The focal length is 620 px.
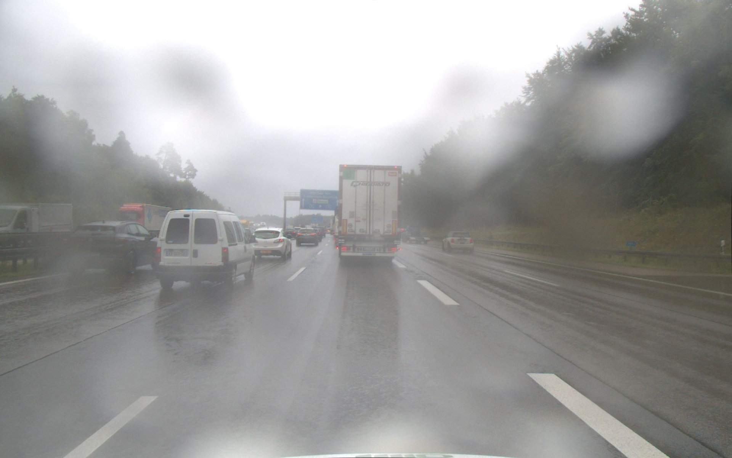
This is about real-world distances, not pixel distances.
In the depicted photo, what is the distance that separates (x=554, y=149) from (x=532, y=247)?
17.9m

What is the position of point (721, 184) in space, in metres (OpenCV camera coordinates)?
(20.75, -2.31, 36.54)

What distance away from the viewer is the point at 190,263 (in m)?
14.4

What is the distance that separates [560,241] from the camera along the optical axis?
4579 cm

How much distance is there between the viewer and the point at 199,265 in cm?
1434

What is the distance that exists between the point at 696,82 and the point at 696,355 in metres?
34.3

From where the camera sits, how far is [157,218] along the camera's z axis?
46.1 feet

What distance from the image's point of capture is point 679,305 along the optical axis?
13.1m

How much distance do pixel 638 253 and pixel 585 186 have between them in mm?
23799

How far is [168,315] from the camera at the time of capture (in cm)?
1431

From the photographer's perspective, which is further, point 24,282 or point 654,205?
point 654,205

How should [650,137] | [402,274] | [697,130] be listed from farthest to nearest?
1. [650,137]
2. [697,130]
3. [402,274]

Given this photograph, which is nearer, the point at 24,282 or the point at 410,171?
the point at 24,282

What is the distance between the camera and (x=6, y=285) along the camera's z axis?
52.7 feet

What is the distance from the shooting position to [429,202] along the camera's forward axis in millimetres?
25449

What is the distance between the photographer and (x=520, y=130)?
253 ft

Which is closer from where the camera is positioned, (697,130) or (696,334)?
(696,334)

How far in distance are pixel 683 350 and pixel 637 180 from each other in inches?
1581

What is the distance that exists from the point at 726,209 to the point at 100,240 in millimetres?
27823

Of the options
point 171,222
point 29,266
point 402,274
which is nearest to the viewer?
point 171,222

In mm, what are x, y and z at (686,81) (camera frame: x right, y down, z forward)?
(19135, -8311, 37401)

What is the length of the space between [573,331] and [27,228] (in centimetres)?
2532

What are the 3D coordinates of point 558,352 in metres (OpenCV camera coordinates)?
(2.34, 1.52, 7.73)
